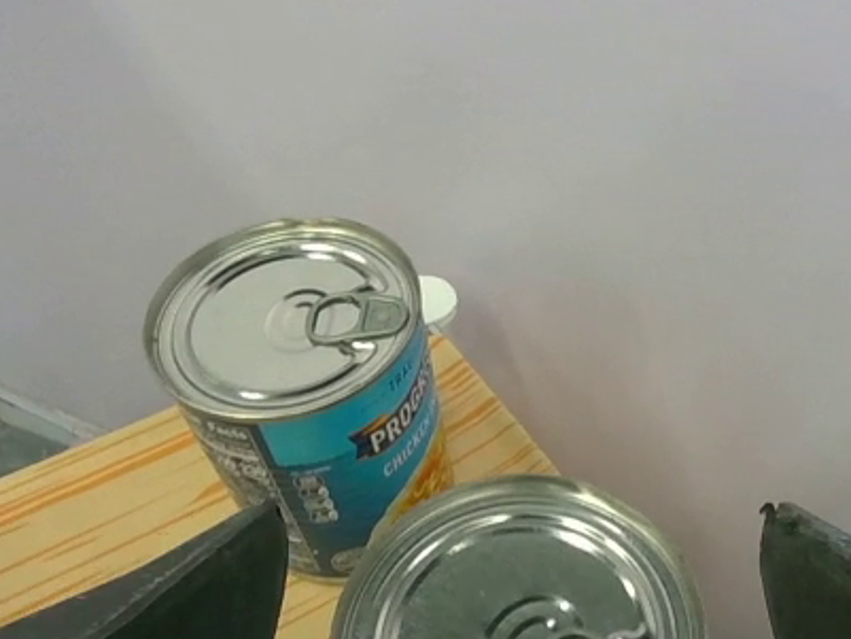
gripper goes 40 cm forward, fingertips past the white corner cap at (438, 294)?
yes
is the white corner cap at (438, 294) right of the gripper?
no
